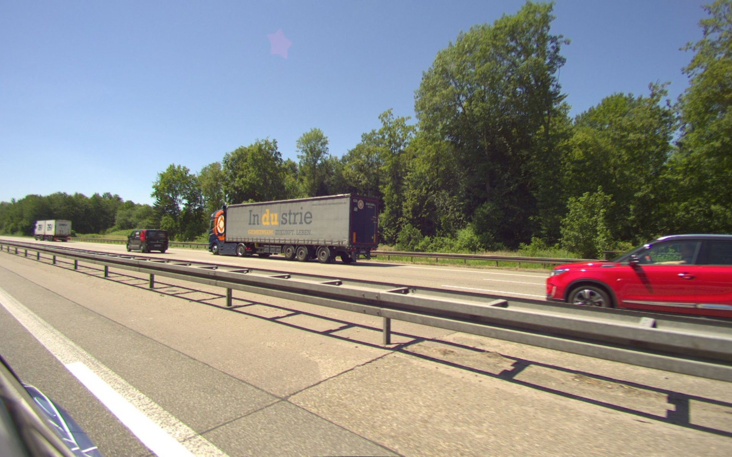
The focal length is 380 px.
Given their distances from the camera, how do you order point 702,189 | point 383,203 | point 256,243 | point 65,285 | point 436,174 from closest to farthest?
point 65,285 → point 383,203 → point 256,243 → point 702,189 → point 436,174

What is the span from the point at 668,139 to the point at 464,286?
33.7m

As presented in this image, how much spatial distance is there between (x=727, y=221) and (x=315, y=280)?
36979 mm

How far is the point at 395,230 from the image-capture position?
70.0ft

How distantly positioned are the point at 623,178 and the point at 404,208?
26.3m

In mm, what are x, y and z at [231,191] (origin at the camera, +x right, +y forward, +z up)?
(-25736, 75960, 7001)

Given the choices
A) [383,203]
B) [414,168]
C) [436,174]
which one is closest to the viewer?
[383,203]

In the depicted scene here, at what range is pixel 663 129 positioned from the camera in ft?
103

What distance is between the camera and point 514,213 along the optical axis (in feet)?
146

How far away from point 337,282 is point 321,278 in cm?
133

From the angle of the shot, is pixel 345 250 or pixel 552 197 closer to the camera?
pixel 345 250

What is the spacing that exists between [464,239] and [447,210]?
10.7 meters

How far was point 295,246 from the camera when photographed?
25.2 meters

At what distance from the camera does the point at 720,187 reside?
33.1m

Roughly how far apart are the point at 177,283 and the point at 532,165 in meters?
37.2

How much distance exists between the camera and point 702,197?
3331 centimetres

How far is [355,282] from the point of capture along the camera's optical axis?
1260 centimetres

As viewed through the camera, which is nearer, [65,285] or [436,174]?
[65,285]

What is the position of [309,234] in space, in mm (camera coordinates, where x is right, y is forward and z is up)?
(-3184, 23820, -437)

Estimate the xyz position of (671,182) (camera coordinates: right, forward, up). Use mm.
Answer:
(27489, 33539, 3865)

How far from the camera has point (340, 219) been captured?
22.1 metres

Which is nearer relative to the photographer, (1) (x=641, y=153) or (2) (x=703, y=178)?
(2) (x=703, y=178)

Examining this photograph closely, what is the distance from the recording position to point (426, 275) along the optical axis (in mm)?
16826
